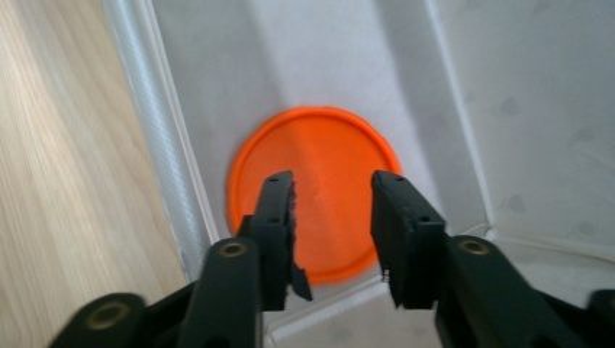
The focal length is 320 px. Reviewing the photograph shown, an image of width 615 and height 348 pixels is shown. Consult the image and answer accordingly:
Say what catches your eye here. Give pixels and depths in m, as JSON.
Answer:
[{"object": "orange round disc", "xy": [315, 163], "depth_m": 0.283}]

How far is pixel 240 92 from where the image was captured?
0.905 feet

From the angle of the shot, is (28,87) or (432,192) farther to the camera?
(432,192)

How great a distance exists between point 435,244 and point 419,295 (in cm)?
1.3

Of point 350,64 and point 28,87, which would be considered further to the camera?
point 350,64

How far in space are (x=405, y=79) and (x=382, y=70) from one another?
2.6cm

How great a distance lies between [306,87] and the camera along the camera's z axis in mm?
290

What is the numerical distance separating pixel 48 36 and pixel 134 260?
7.25 inches

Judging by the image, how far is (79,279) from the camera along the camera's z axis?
238 millimetres

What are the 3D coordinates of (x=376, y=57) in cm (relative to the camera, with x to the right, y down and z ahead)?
(6.8, -11.5, 30.9)

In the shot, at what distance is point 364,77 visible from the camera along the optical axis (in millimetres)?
305

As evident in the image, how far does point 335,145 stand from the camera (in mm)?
288

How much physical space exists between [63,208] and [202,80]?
146 mm

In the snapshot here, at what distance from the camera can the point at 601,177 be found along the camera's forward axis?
233 mm

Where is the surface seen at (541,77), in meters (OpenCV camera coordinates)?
(0.190, -0.078, 0.253)

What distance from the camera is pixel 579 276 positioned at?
0.768ft

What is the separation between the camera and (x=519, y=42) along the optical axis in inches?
10.28
